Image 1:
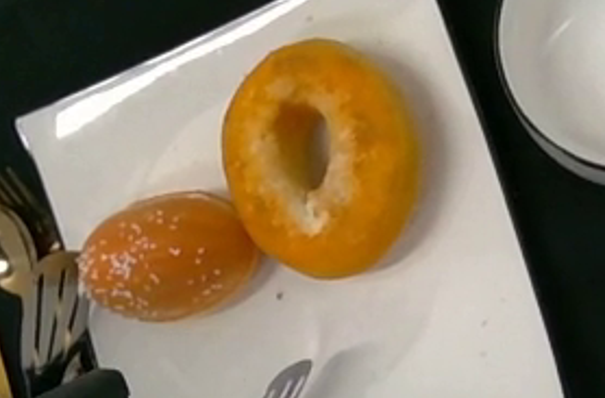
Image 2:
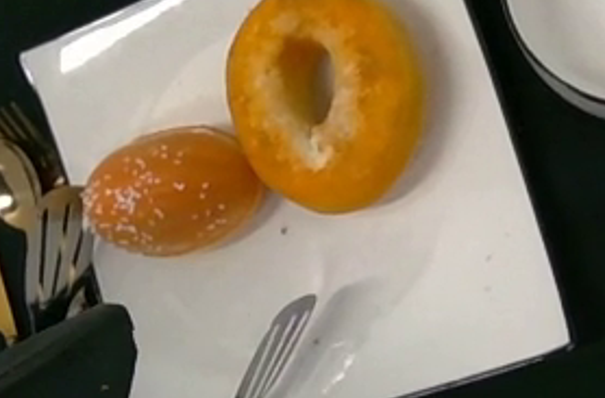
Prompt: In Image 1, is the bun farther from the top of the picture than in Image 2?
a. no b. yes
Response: b

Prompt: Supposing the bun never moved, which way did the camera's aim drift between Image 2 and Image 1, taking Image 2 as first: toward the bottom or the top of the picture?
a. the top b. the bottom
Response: a

